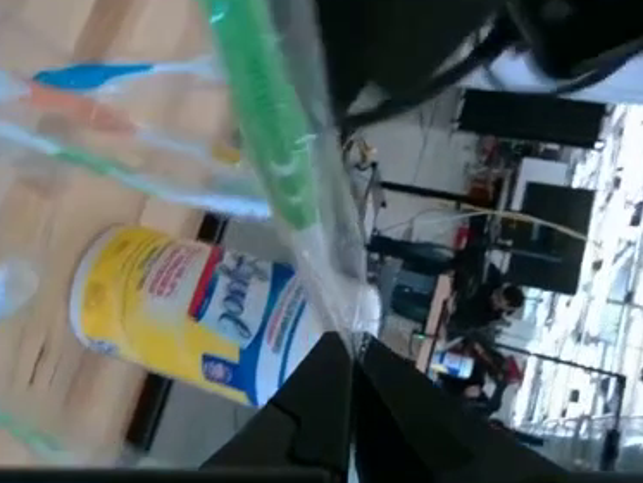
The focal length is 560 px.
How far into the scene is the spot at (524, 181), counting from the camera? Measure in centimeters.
392.9 centimeters or so.

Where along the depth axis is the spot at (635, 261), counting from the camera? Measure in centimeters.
I'd estimate 422.3 centimeters.

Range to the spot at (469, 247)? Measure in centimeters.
About 373.5 centimeters from the camera.

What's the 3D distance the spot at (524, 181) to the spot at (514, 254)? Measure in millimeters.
Looks like 592 millimeters.

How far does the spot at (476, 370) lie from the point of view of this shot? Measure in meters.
Somewhere near 3.277 meters.

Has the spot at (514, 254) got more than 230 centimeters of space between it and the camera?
yes

